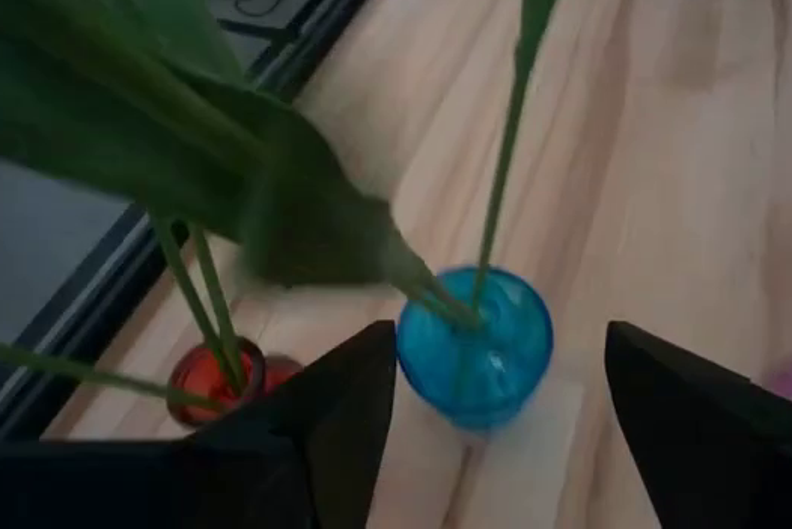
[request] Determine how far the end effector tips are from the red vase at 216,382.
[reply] 5.3 in
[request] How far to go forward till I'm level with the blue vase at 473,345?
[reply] 3.4 in
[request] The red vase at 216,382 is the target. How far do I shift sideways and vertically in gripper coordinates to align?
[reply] left 4.2 in, down 2.1 in
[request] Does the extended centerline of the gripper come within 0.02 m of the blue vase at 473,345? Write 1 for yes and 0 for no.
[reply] 0
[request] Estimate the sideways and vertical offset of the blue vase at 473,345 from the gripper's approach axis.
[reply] left 0.2 in, down 1.9 in
